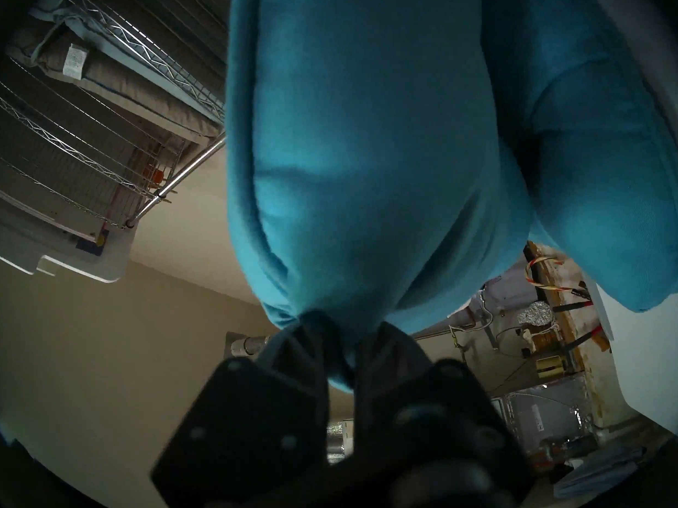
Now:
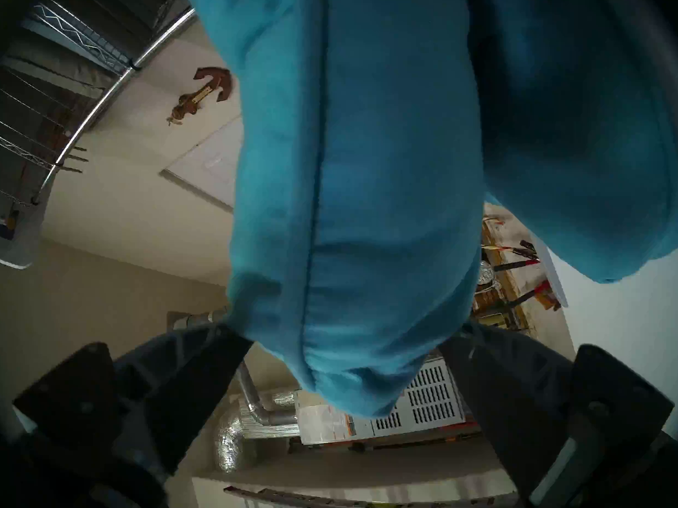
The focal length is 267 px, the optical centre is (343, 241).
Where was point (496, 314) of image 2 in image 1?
[553, 357]
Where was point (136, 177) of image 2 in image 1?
[217, 209]
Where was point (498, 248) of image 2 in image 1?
[558, 289]
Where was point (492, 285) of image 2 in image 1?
[550, 327]
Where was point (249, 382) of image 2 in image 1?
hidden
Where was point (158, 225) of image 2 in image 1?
[230, 252]
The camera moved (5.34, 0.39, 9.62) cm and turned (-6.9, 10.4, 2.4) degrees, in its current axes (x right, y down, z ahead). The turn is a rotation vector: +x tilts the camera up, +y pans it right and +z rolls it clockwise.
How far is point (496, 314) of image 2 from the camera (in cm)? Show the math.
Same point in image 1: (553, 357)
Lens distortion: too large to triangulate
Depth by eye ~ 152.4 cm
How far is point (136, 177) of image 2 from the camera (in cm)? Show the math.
Same point in image 1: (217, 209)
Lens distortion: too large to triangulate
Depth by eye ~ 128.0 cm
